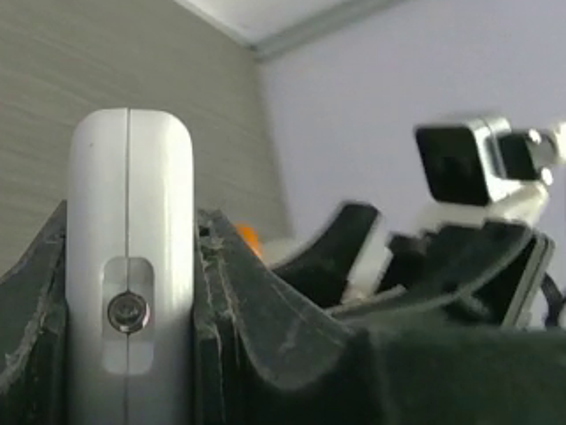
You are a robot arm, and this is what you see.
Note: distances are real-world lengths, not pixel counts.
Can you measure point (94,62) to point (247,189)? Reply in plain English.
It comes to 27.4 centimeters.
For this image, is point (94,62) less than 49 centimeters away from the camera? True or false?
False
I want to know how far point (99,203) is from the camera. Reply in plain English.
It's about 9.9 centimeters away.
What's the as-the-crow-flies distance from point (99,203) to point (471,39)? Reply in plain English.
Roughly 94.1 centimeters.
